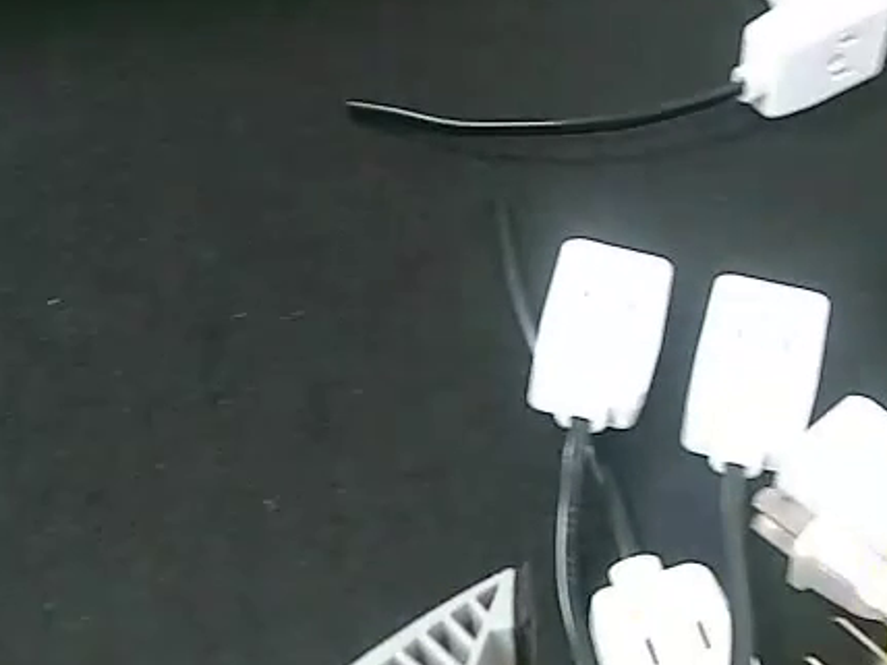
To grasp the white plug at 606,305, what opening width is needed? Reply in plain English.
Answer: Probably around 3.1 cm.
